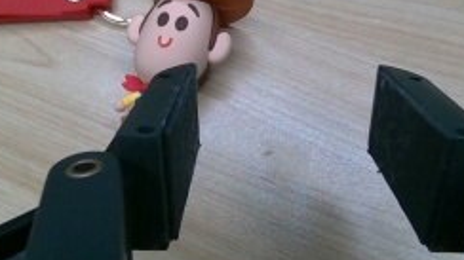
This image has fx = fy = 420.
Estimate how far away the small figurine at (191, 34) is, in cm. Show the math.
True span ≈ 3.6 cm
Edges: (131, 22), (231, 42)
Span in pixels = √((231 - 131)² + (42 - 22)²) = 102 px
Depth = focal length · true span / span in pixels = 420 · 3.6 / 102 = 14.8 cm
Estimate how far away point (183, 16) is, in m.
0.132
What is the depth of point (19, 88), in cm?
14.5
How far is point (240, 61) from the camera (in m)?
0.152
